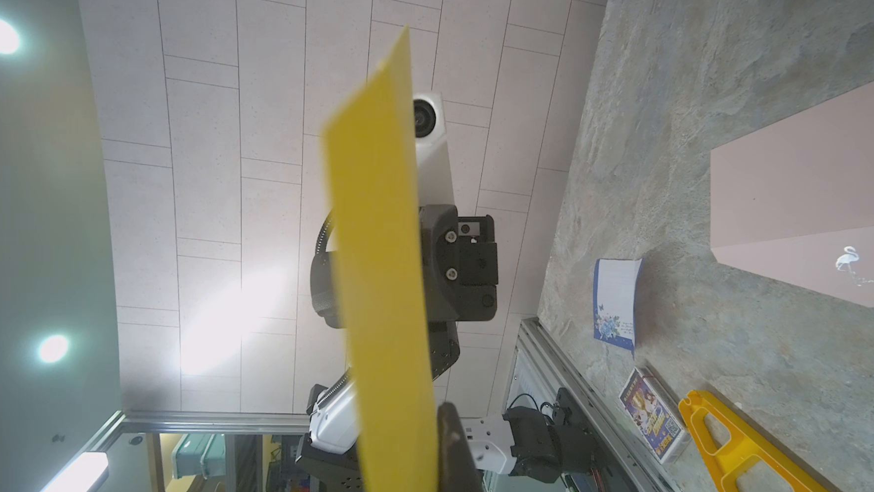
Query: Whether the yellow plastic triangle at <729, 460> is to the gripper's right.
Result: Yes
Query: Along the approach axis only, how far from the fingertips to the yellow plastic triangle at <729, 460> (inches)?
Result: 5.6 inches
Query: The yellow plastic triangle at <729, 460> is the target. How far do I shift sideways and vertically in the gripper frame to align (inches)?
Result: Right 11.8 inches, then down 10.2 inches
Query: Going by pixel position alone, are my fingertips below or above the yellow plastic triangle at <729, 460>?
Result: Above
